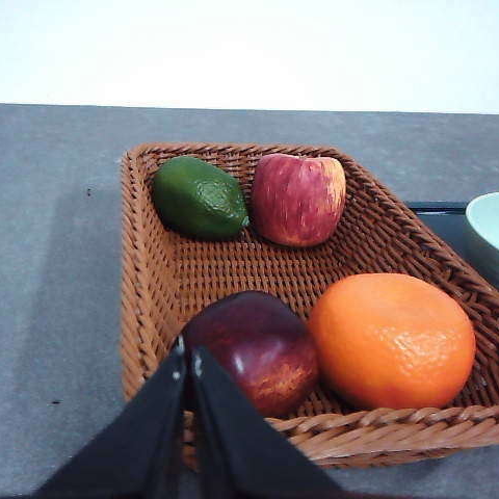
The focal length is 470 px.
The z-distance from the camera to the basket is 0.332 meters.
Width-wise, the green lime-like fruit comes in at 0.080 meters.
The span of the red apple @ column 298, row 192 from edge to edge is 0.067 meters.
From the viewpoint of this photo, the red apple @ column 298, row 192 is 0.334 meters away.
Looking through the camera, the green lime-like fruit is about 0.348 meters away.
